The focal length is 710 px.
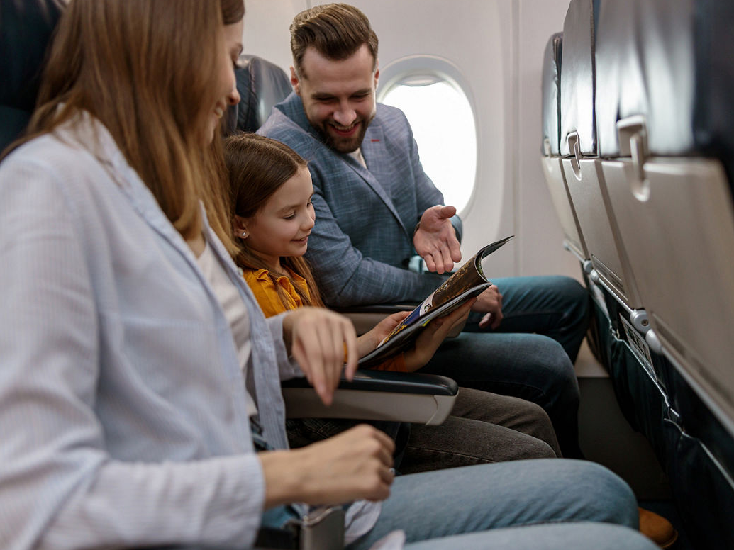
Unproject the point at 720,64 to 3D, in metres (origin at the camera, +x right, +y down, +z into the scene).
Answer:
(0.35, -0.21, 0.70)

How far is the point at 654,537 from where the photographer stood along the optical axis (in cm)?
209

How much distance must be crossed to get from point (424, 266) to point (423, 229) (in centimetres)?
16

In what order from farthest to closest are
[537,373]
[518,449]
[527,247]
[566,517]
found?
1. [527,247]
2. [537,373]
3. [518,449]
4. [566,517]

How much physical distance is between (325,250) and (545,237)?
1.96m

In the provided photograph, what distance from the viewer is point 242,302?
1.23m

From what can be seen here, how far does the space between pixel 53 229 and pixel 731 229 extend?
2.41 ft

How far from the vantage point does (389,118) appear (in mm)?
2727

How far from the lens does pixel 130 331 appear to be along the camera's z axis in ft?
2.95

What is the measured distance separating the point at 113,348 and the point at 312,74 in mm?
1574

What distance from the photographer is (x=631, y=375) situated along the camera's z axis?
2063mm

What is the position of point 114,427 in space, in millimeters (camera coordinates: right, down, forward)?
(-311, 187, 892)

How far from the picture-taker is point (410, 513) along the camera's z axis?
1206 millimetres

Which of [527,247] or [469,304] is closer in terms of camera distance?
[469,304]

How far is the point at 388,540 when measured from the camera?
1106 mm

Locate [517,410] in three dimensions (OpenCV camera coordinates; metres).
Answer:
(0.40, 0.36, 1.90)

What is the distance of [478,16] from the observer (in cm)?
363

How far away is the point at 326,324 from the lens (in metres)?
1.21

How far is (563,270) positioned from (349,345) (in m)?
2.91

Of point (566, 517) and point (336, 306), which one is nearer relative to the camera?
point (566, 517)

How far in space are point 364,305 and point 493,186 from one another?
5.99 feet

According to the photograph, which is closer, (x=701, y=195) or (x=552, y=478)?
(x=701, y=195)

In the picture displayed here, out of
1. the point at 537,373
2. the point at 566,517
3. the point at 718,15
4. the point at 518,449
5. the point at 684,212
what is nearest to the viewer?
the point at 718,15
